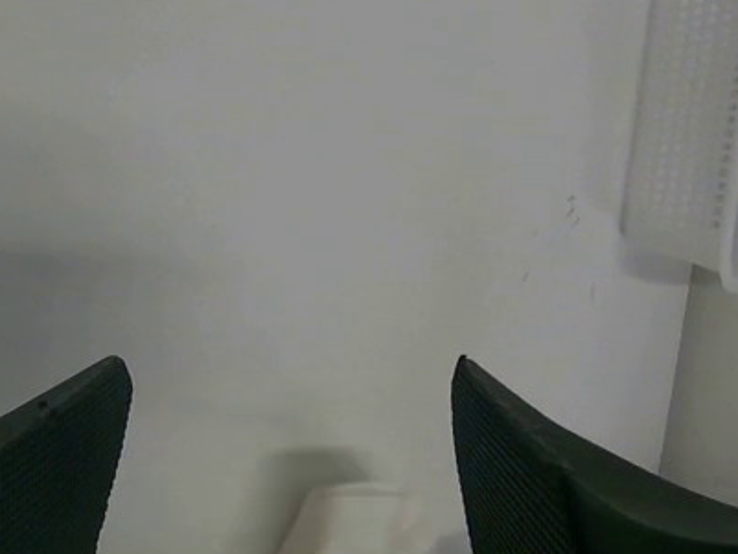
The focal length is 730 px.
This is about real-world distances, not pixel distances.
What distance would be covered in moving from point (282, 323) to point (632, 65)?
0.444 metres

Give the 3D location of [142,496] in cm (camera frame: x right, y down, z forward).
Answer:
(-10.9, 10.5, 33.7)

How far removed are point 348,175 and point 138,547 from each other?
22.5 centimetres

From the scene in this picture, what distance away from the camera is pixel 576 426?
67.4 cm

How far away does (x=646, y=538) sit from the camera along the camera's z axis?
0.065 metres

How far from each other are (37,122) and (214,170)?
87 mm

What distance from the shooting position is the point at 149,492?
13.41 inches

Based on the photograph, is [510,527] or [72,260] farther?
[72,260]

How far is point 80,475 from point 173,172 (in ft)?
0.753

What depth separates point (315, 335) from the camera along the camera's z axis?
0.410 m

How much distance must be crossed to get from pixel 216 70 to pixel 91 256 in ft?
0.349

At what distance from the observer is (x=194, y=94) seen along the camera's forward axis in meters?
0.332

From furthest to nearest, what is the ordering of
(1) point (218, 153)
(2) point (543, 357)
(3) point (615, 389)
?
1. (3) point (615, 389)
2. (2) point (543, 357)
3. (1) point (218, 153)

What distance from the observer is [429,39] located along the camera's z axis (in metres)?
0.450

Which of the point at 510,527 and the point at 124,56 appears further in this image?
the point at 124,56

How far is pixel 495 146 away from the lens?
1.701 ft

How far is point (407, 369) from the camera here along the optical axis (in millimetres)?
477

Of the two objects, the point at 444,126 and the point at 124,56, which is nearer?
the point at 124,56

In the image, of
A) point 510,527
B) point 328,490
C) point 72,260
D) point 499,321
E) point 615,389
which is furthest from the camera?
point 615,389

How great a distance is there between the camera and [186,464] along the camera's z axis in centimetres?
35.4

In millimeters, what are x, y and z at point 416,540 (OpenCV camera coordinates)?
(33, 187, 513)

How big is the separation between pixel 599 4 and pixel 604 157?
0.126 metres

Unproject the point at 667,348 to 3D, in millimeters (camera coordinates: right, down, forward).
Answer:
(325, 79, 813)
